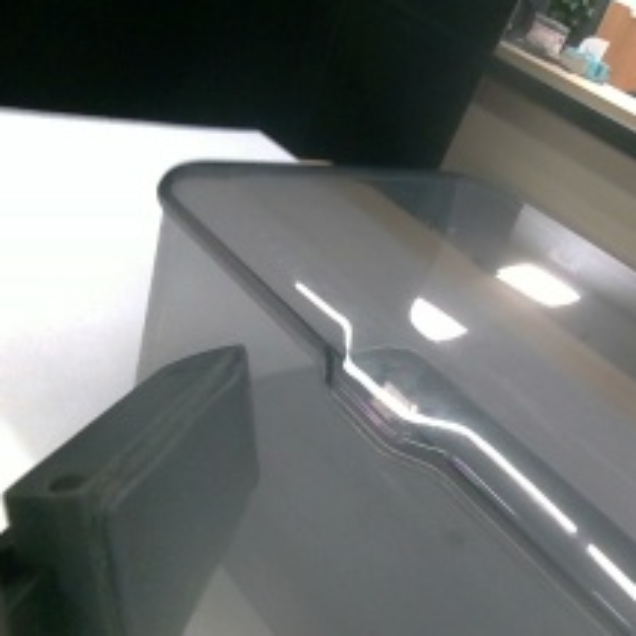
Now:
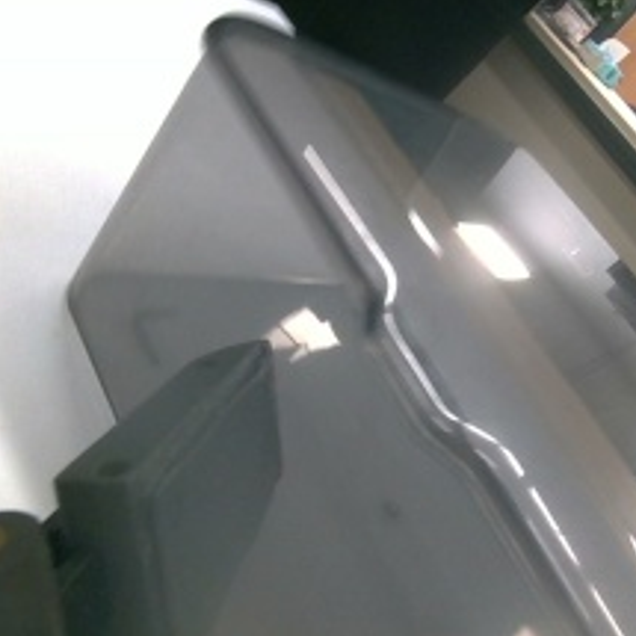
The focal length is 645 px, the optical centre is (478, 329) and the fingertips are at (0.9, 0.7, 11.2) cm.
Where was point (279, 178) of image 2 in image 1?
[247, 289]
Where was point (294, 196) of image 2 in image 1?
[262, 299]
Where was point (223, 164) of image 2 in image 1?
[205, 290]
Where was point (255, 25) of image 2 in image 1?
[205, 164]
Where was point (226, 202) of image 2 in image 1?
[216, 320]
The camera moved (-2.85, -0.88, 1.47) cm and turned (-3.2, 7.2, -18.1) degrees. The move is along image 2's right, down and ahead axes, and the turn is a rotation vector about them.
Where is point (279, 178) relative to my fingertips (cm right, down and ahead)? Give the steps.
Same point in image 1: (247, 289)
Lens distortion: small
Corrected for the turn = (247, 289) rotated by (3.2, -7.2, 18.1) degrees = (181, 163)
Shift in x = 181 - 279 = -98 px
Pixels from centre = 181 - 478 = -297 px
Depth = (focal length * move right - pixels from centre * move ahead) / shift = (645 * (-2.85) - (-297) * 1.47) / (-98) = (-1838.25 - (-436.59)) / (-98) = -1401.66 / (-98) = 14.3 cm
Right of the camera = (x - centre x) * depth / focal length = (279 - 478) * 14.3 / 645 = -4.4 cm
Down from the camera = (y - centre y) * depth / focal length = (178 - 329) * 14.3 / 645 = -3.3 cm
Offset = (right, down, depth) - fingertips = (-4.4, -3.3, 14.3) - (0.9, 0.7, 11.2) = (-5.3, -4.0, 3.1) cm
Between the fingers? no
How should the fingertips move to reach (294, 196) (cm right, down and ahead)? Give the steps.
Same point in image 1: (262, 299)
Lens distortion: small
Corrected for the turn = (262, 299) rotated by (3.2, -7.2, 18.1) degrees = (194, 178)
Shift in x = 194 - 294 = -100 px
Pixels from centre = 194 - 478 = -284 px
Depth = (focal length * move right - pixels from centre * move ahead) / shift = (645 * (-2.85) - (-284) * 1.47) / (-100) = (-1838.25 - (-417.48)) / (-100) = -1420.77 / (-100) = 14.2 cm
Right of the camera = (x - centre x) * depth / focal length = (294 - 478) * 14.2 / 645 = -4.1 cm
Down from the camera = (y - centre y) * depth / focal length = (196 - 329) * 14.2 / 645 = -2.9 cm
Offset = (right, down, depth) - fingertips = (-4.1, -2.9, 14.2) - (0.9, 0.7, 11.2) = (-5.0, -3.6, 3.0) cm
Between the fingers? no
